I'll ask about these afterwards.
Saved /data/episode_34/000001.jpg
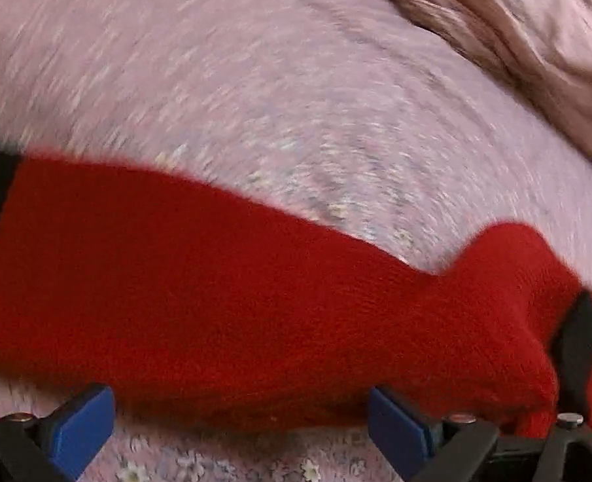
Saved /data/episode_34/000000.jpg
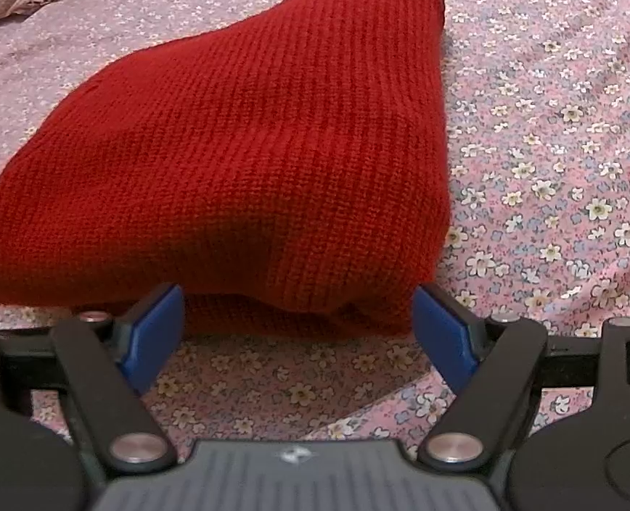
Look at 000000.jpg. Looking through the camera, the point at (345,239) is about 18.4 centimeters away.
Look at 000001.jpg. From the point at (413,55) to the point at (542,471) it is 49.8 centimeters.
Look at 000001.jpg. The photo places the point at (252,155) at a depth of 26.6 centimeters.
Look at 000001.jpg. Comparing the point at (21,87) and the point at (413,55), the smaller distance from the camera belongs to the point at (21,87).
